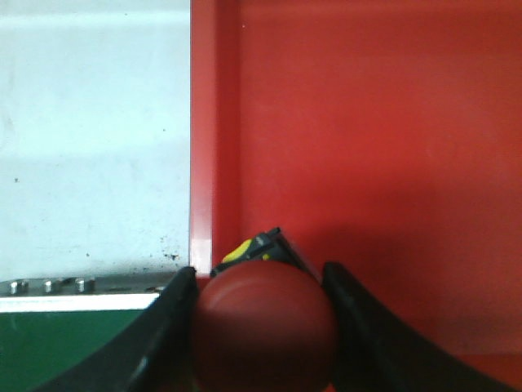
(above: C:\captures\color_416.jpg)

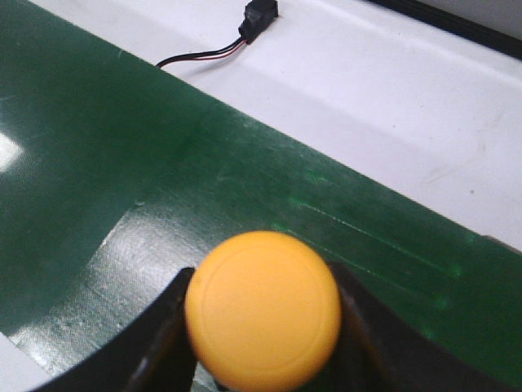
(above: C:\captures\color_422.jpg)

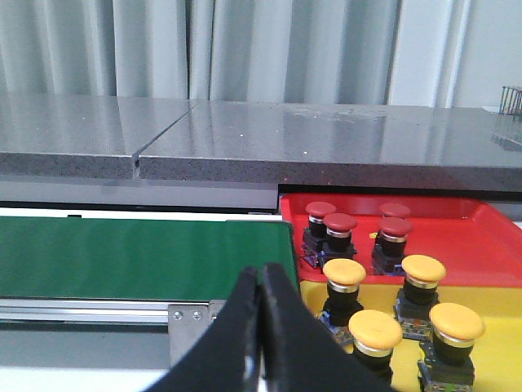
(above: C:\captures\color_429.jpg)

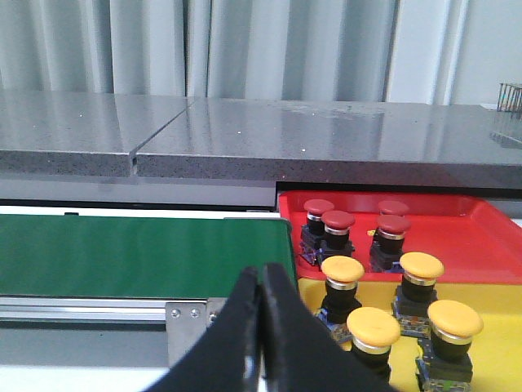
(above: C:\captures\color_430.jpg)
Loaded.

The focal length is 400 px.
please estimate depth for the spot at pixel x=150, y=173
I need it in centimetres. 62.9 centimetres
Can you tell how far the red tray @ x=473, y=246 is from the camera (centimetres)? 55.7 centimetres
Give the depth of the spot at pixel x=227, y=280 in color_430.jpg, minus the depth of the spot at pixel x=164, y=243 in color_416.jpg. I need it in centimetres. 12.7 centimetres
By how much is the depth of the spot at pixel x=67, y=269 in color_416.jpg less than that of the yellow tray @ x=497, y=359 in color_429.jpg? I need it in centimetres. 13.8 centimetres
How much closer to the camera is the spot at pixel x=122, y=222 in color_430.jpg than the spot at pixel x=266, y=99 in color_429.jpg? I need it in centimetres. 80.0 centimetres
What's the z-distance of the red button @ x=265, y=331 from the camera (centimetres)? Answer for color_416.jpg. 8.7 centimetres
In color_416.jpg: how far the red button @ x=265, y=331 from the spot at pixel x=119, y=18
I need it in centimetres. 22.6 centimetres
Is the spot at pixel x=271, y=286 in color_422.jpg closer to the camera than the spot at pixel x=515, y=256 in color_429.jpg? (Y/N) Y
